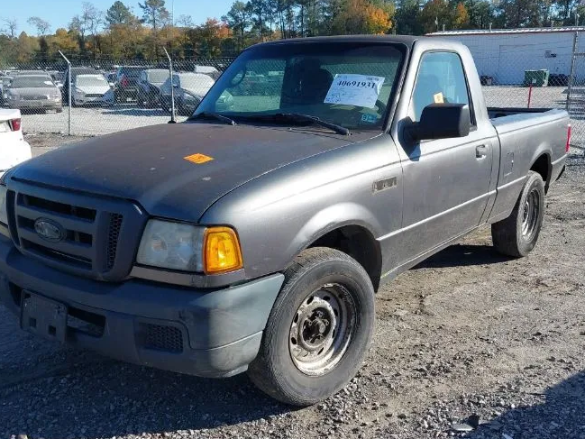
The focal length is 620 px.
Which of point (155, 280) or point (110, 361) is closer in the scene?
point (155, 280)

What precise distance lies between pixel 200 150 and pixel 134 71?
2180cm

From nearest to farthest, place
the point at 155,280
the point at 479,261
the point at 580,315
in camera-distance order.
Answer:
the point at 155,280
the point at 580,315
the point at 479,261

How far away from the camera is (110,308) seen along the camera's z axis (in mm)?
2821

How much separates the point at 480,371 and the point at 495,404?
0.40 meters

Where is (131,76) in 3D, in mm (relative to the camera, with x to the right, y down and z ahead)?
(-6029, -5352, 23501)

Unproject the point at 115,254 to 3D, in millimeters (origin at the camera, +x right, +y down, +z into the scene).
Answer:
(-805, 161, 2845)

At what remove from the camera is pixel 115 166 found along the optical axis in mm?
3222

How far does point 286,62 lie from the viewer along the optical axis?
4436 millimetres

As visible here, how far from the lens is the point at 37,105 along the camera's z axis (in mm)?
21697

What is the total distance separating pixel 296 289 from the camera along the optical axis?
3.00 m

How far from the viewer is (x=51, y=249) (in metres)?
3.14

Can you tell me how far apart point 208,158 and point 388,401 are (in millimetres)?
1658

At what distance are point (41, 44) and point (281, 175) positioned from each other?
77341 millimetres

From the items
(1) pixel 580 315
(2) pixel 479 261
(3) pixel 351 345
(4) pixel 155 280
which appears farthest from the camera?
(2) pixel 479 261

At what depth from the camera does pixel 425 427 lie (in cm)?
314

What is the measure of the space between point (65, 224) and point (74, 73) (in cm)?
2424

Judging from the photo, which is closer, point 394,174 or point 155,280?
point 155,280

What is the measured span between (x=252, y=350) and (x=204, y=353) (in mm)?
245

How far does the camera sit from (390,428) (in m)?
3.14

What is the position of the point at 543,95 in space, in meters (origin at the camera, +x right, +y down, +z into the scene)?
(12.75, -6.30, 31.45)

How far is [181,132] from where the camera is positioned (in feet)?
13.0
